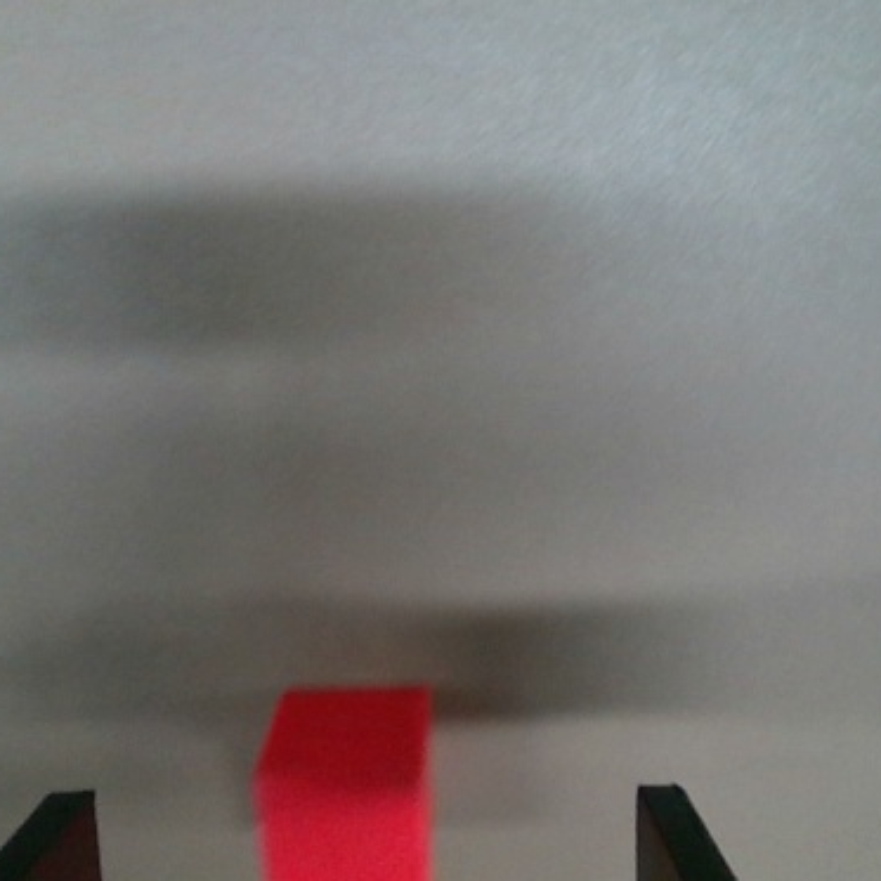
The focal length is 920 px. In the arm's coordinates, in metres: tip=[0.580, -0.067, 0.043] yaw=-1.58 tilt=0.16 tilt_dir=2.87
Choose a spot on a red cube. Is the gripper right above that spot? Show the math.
Red cube: at (341, 775)
Going straight down, the gripper lands at: (388, 670)
Offset right in the picture ≈ -0.008 m
Offset up in the picture ≈ -0.008 m
Picture right, in the arm's axes = (cos(yaw), sin(yaw)) = (cos(-1.58), sin(-1.58)) = (-0.009, -1.000)
Picture up, in the arm's axes = (-sin(yaw), cos(yaw)) = (1.000, -0.009)
Move = offset right * picture right + offset up * picture up = -0.008 * (-0.009, -1.000) + (-0.008) * (1.000, -0.009) = (-0.008, 0.008) m
Target = tip + move = (0.580, -0.067) + (-0.008, 0.008) = (0.572, -0.059) m
Distance to move = sqrt((-0.008)^2 + 0.008^2) = 0.011 m
Lined up (within 0.02 m)? 0.011 < 0.02, so yes
